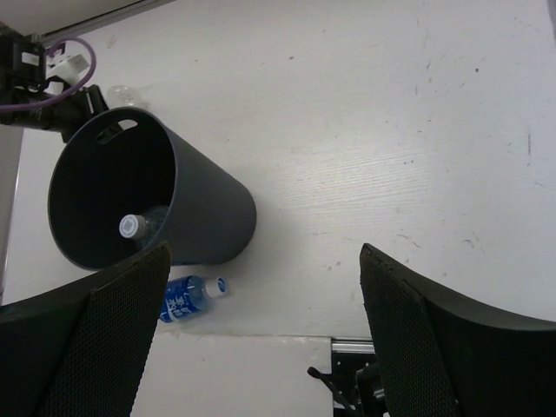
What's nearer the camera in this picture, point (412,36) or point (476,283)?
point (476,283)
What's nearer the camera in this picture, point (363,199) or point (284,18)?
point (363,199)
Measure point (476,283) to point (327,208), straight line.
23.3 cm
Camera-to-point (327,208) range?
54.3 cm
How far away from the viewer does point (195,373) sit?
56.9 cm
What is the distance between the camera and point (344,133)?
55.5 cm
